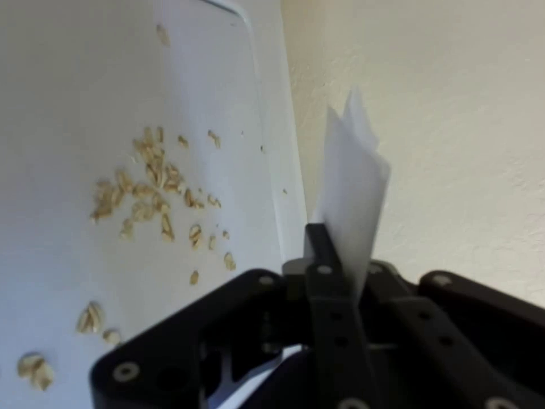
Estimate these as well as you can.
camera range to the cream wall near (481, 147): 43 centimetres
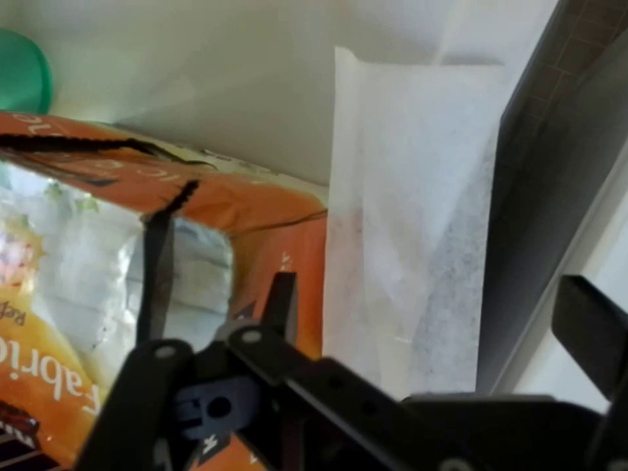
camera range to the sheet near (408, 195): 23 centimetres
